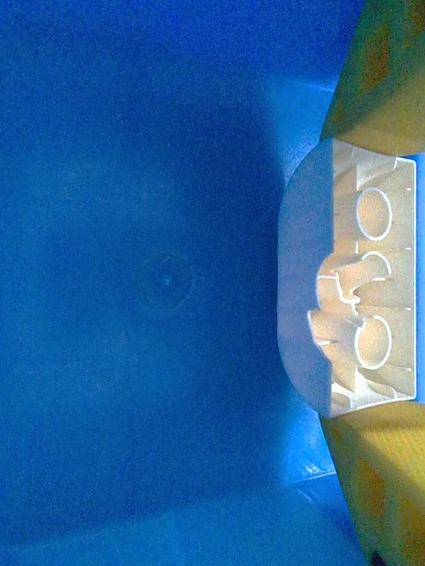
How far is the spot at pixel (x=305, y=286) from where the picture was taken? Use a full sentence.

The spot at pixel (x=305, y=286) has a depth from the camera of 3.3 inches.

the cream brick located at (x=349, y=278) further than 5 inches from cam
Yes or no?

No.

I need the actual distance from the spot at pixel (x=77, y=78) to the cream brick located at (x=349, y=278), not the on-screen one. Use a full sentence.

As the crow flies, the spot at pixel (x=77, y=78) to the cream brick located at (x=349, y=278) is 3.3 inches.

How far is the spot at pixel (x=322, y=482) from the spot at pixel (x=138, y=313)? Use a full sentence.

The actual distance between the spot at pixel (x=322, y=482) and the spot at pixel (x=138, y=313) is close to 3.0 inches.

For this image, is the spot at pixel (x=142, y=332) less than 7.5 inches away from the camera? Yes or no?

Yes.

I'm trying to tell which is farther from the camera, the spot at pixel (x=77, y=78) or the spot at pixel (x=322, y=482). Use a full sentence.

Depth comparison of the spot at pixel (x=77, y=78) and the spot at pixel (x=322, y=482): the farther is the spot at pixel (x=322, y=482).

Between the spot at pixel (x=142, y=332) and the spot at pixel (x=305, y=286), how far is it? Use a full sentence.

As the crow flies, the spot at pixel (x=305, y=286) to the spot at pixel (x=142, y=332) is 1.7 inches.

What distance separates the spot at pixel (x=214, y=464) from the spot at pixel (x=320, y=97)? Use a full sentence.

The vector from the spot at pixel (x=214, y=464) to the spot at pixel (x=320, y=97) has a length of 4.6 inches.

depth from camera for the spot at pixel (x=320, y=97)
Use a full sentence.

The camera's distance to the spot at pixel (x=320, y=97) comes out to 4.3 inches.

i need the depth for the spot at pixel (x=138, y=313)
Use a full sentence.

The distance between the lens and the spot at pixel (x=138, y=313) is 3.5 inches.

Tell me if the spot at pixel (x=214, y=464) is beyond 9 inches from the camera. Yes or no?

No.

